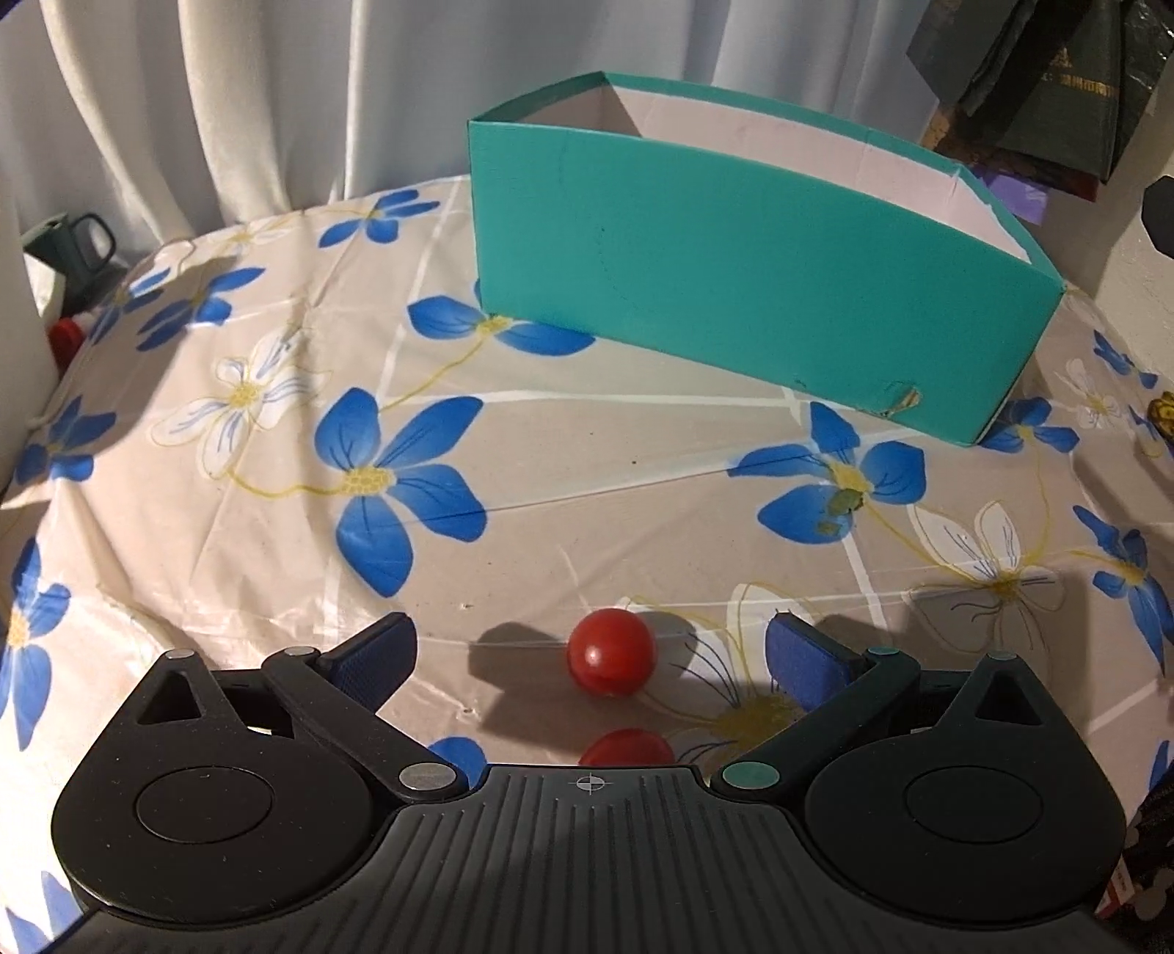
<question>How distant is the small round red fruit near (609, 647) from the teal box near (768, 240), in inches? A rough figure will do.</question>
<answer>7 in</answer>
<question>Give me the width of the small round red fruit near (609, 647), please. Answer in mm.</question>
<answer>27 mm or so.</answer>
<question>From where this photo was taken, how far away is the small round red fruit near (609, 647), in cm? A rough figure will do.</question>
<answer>15 cm.</answer>
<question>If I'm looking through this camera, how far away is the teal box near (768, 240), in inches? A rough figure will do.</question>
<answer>Somewhere near 8 in.</answer>
